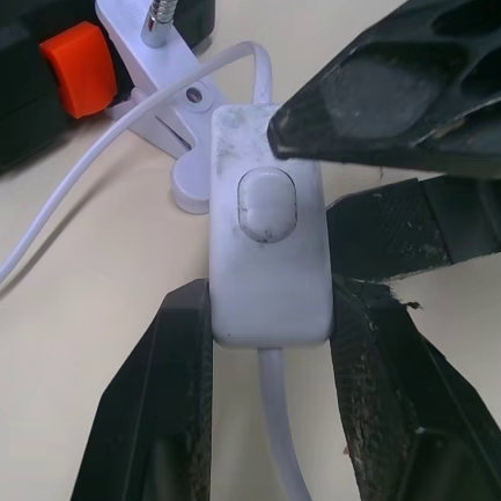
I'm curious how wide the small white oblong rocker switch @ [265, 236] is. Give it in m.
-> 0.022m
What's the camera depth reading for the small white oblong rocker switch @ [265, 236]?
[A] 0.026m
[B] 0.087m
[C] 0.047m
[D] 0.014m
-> [B] 0.087m
